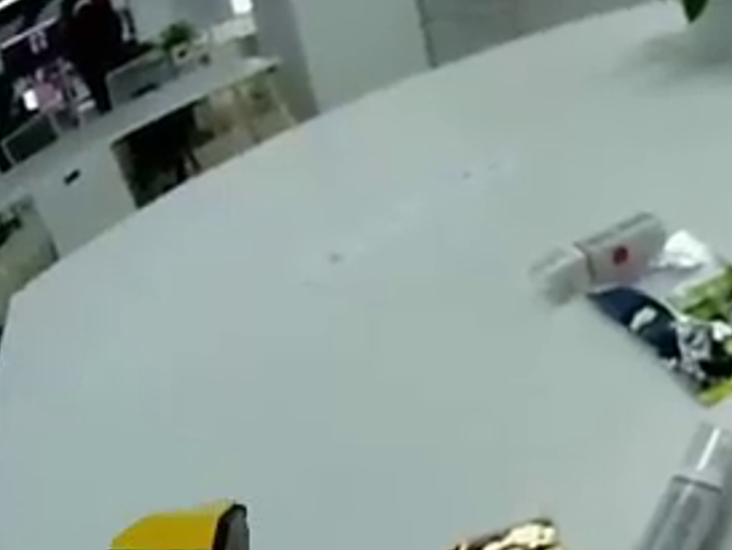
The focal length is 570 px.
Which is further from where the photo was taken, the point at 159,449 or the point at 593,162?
the point at 593,162

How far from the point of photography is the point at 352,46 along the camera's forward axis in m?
2.724

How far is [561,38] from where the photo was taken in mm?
1221

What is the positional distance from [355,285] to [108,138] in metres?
1.959

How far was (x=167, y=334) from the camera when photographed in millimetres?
603

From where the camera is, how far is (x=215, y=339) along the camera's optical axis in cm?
55.9

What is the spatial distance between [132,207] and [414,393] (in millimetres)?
2068

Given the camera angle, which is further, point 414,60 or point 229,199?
point 414,60

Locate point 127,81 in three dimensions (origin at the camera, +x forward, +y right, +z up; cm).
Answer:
(317.3, -155.6, 112.5)

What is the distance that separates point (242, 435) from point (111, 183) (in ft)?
6.488

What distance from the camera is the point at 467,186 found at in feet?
2.150

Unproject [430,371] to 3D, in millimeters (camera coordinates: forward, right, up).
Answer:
(416, 46, -71)

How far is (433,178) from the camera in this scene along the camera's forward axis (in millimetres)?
708

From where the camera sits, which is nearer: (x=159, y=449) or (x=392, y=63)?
(x=159, y=449)

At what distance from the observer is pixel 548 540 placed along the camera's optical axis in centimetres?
27.1

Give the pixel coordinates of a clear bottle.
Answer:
[682,527]

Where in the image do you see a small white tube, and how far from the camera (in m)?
[601,256], 0.424 m

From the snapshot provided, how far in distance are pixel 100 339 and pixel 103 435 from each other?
0.189 metres

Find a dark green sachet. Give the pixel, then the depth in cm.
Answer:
(682, 323), 35.4 cm

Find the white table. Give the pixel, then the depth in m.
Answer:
(315,331), 0.511 m

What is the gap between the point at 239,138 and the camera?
11.457ft
